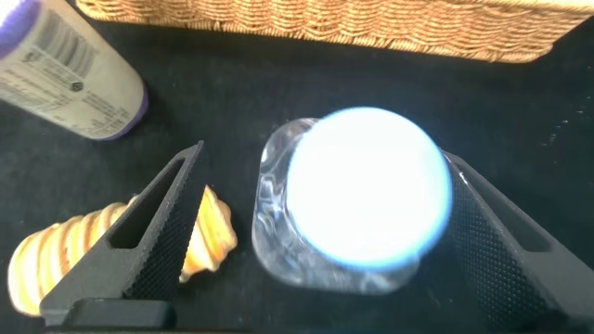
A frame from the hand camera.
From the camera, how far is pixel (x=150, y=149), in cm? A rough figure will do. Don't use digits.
twenty-three centimetres
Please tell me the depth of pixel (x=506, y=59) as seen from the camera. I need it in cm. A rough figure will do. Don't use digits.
twenty-four centimetres
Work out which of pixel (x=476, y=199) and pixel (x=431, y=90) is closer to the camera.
pixel (x=476, y=199)
